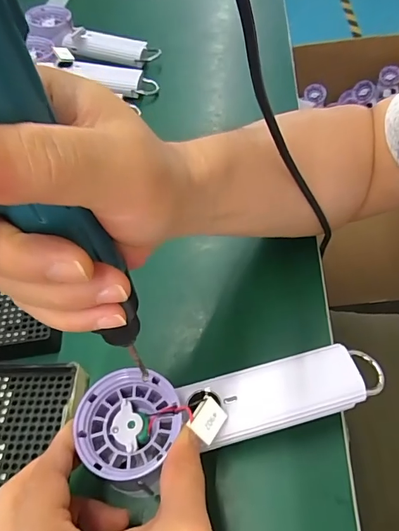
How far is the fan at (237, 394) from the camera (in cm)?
24.8
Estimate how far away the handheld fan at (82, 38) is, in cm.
58.9
